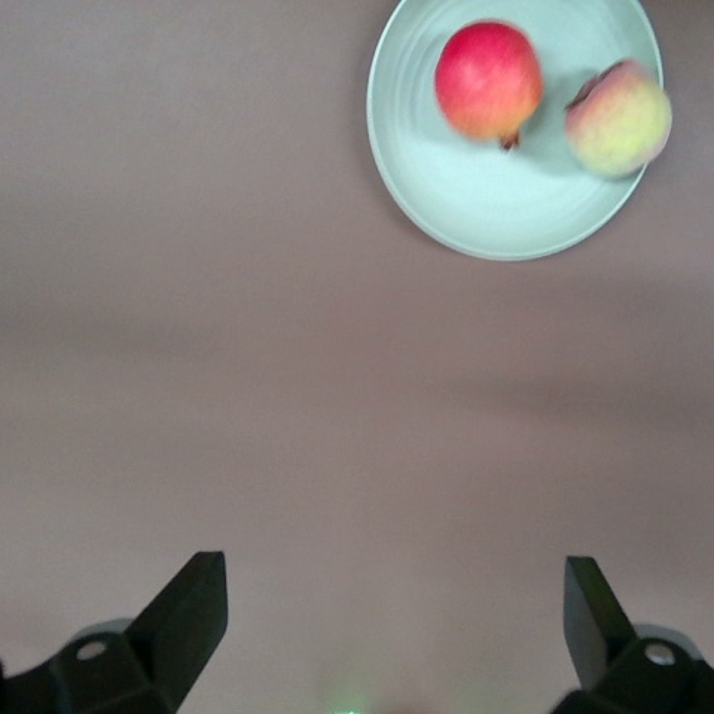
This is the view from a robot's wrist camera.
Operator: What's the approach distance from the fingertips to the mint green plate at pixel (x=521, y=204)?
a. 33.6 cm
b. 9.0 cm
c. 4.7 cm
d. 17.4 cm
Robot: a
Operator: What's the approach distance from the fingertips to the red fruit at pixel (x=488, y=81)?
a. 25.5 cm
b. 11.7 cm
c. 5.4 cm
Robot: a
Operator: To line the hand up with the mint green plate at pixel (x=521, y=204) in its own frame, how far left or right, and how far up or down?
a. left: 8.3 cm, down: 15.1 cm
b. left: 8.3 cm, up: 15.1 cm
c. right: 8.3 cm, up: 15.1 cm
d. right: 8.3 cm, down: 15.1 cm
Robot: c
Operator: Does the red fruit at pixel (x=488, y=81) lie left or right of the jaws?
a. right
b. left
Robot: a
